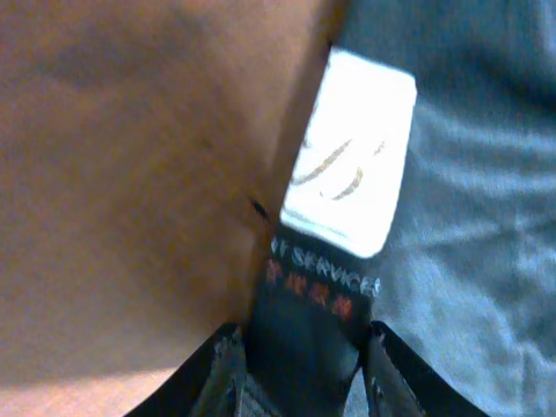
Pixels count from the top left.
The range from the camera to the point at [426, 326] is 0.10 m.
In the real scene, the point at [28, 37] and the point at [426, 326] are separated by 0.11 m, point to point.
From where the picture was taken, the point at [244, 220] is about 0.09 m away.
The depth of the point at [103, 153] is 0.08 m.
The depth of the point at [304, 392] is 0.09 m.
